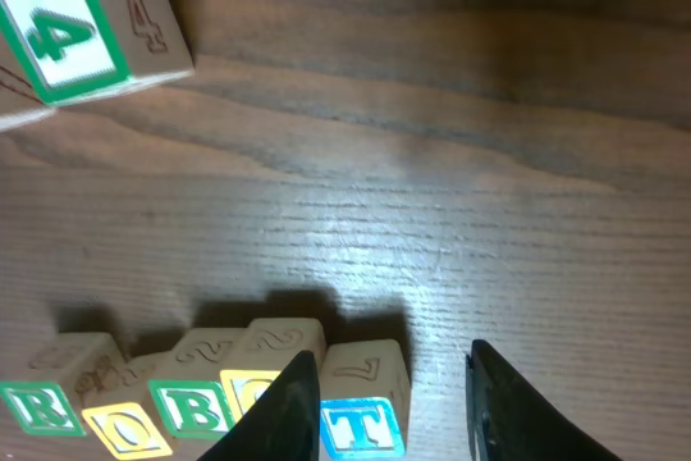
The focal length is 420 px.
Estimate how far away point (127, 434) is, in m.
0.167
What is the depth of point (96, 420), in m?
0.167
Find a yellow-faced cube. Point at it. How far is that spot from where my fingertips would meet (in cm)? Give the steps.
Where the fingertips would meet: at (381, 381), depth ≈ 9.5 cm
Yellow-faced cube: at (277, 338), depth ≈ 15.8 cm
Ahead = object depth - fingertip depth = 15.8 - 9.5 = 6.3 cm
Right of the fingertips ≈ -4.0 cm
Down from the fingertips ≈ 0.7 cm
Distance = sqrt(ahead^2 + right^2 + down^2) = sqrt(6.3^2 + (-4.0)^2 + 0.7^2) = 7.5 cm
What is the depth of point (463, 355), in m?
0.166
